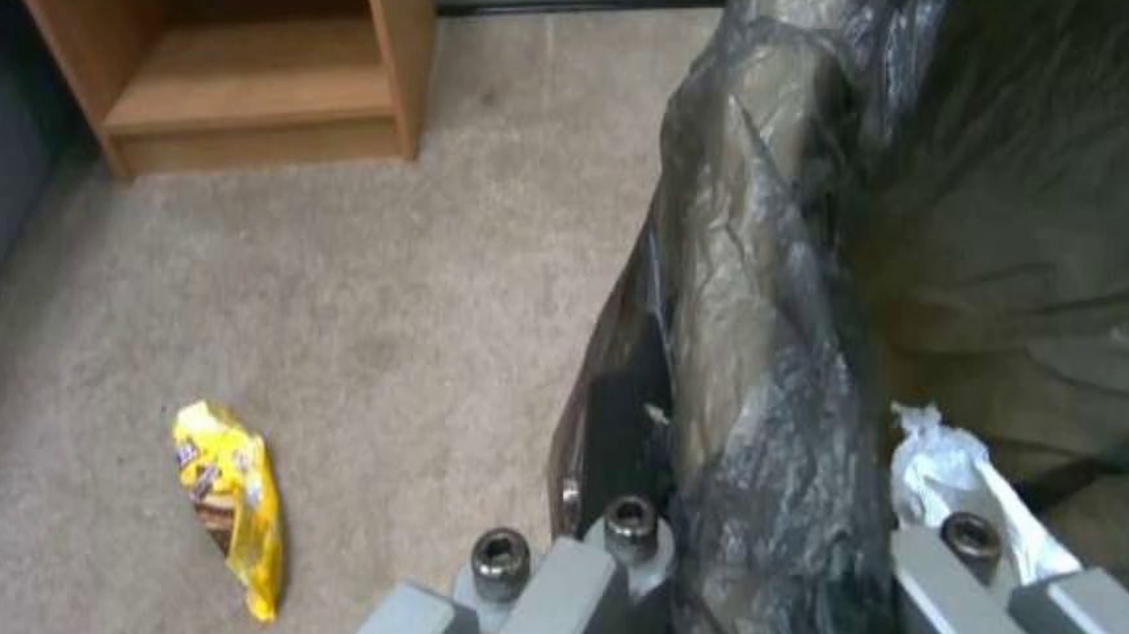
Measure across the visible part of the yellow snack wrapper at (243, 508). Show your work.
Physical size: about 7.2 cm
Edge pixels: (201, 519), (278, 500)
Apparent size = sqrt((278 - 201)^2 + (519 - 500)^2) = 79 px
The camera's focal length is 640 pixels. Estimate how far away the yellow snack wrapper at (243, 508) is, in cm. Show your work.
Distance = focal length * physical size / apparent size = 640 * 7.2 / 79 = 58.3 cm
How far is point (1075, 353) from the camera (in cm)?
24.6
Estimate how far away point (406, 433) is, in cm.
64.8
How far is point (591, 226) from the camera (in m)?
0.80
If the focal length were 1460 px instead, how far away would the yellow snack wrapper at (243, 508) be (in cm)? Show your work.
Distance = focal length * physical size / apparent size = 1460 * 7.2 / 79 = 133.1 cm
